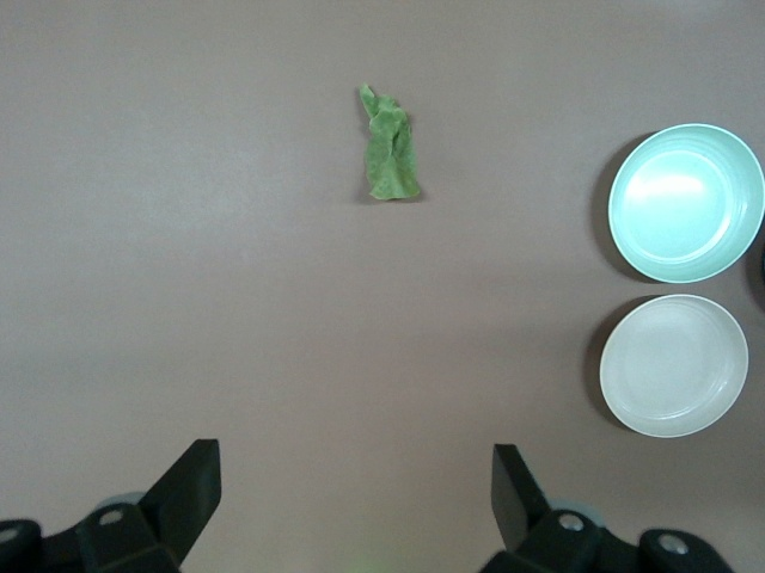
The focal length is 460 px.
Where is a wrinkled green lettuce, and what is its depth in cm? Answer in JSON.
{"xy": [391, 160], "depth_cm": 56.7}
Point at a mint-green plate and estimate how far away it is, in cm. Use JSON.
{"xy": [686, 205], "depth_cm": 60.0}
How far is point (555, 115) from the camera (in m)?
0.589
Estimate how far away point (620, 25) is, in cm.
57.4
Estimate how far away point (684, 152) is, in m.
0.590
